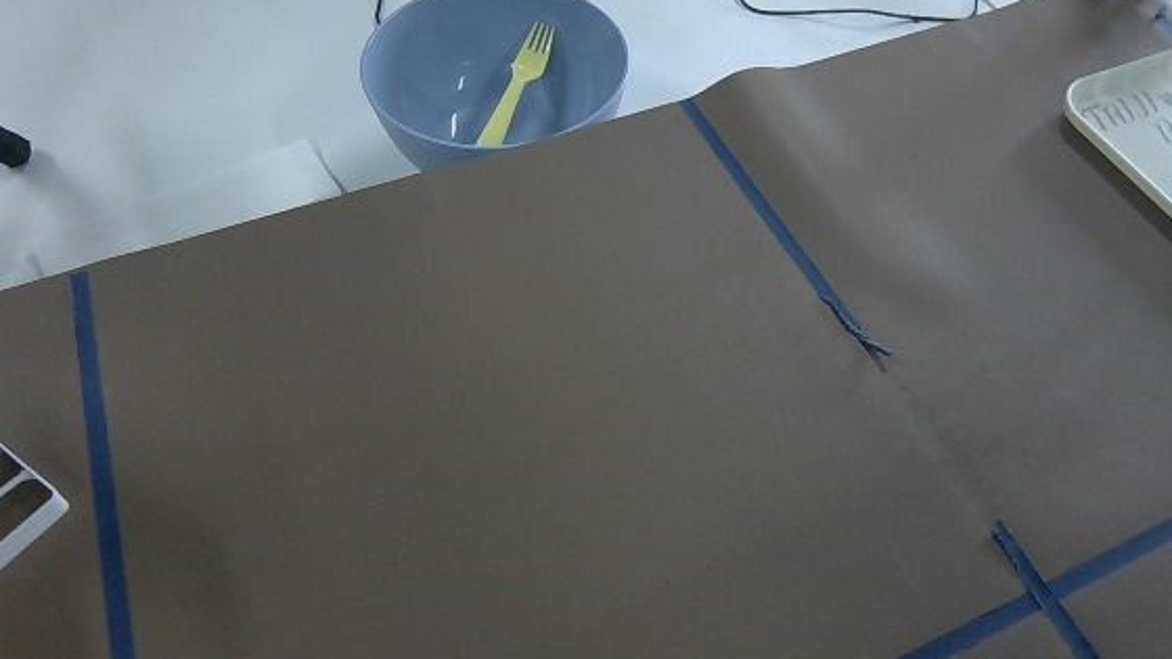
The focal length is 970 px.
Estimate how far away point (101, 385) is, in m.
0.518
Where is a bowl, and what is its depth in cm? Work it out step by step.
Position in the image: (440, 55)
Opposite edges: (369, 98), (619, 29)
Size in pixels = √((619 - 369)² + (98 - 29)²) = 259 px
Actual size ≈ 19.4 cm
Depth = focal length × actual size / size in pixels = 970 × 19.4 / 259 = 72.7 cm
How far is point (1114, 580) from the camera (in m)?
0.480
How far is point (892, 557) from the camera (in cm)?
48.1
